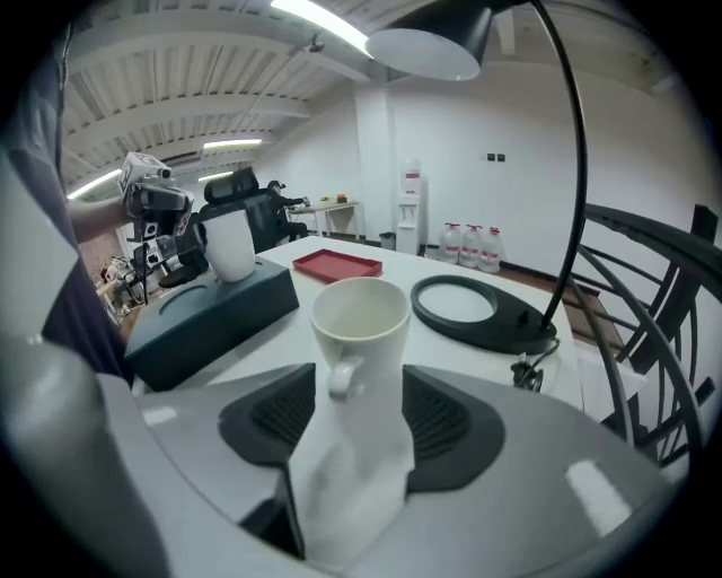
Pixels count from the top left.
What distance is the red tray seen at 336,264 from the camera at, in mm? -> 403 millimetres, roughly.
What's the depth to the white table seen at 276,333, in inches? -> That's 8.7 inches.
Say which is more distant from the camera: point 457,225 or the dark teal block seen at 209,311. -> Point 457,225 is more distant.
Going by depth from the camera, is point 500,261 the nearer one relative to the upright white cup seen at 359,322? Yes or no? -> No.
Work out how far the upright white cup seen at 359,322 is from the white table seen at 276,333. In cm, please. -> Best guess: 13.0 centimetres.
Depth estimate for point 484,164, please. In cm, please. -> 155.4 centimetres or so.
